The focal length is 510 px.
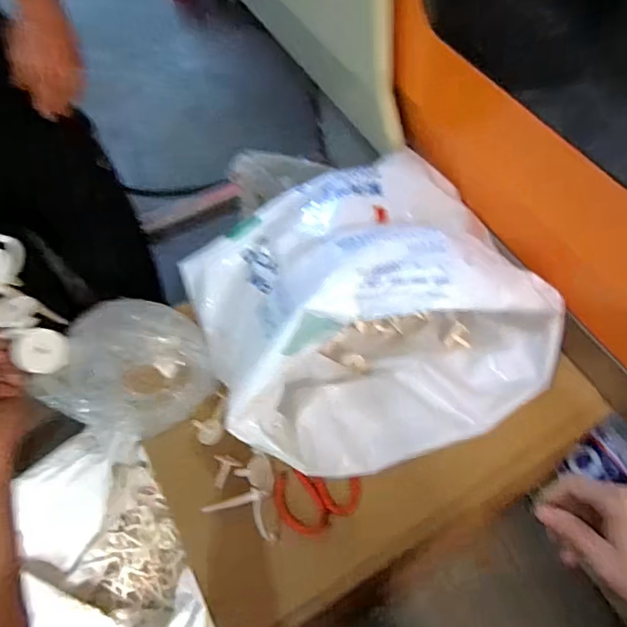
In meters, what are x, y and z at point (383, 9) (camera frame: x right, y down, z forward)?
(0.089, -0.371, 0.618)

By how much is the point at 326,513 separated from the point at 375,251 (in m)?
0.323

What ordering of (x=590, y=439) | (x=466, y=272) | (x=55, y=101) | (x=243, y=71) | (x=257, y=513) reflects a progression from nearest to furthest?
1. (x=466, y=272)
2. (x=257, y=513)
3. (x=55, y=101)
4. (x=590, y=439)
5. (x=243, y=71)

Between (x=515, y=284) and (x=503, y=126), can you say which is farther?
(x=503, y=126)

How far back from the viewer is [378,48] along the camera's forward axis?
2.177 feet

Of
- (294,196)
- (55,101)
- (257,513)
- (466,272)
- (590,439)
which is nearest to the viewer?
(466,272)

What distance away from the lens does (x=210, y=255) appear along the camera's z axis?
0.752 m

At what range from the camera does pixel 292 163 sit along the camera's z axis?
4.712 feet

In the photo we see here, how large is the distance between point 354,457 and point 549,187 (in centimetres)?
42.4

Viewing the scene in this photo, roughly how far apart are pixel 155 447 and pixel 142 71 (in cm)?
232.2

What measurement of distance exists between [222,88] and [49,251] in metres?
1.834

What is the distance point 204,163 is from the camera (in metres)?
2.731

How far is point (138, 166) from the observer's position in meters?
2.528

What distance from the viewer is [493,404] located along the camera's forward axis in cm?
68.8

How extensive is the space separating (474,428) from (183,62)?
2.507m

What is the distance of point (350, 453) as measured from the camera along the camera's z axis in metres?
0.633

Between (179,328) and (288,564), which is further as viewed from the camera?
(179,328)

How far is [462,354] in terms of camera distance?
71.9 centimetres

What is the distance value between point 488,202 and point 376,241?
9.83 inches

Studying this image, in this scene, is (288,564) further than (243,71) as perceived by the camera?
No

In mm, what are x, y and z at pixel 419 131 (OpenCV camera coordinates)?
(164, -275, 758)

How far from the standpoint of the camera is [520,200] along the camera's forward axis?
67.3cm

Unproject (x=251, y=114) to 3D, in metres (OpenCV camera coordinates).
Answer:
(-0.307, -1.039, 2.720)
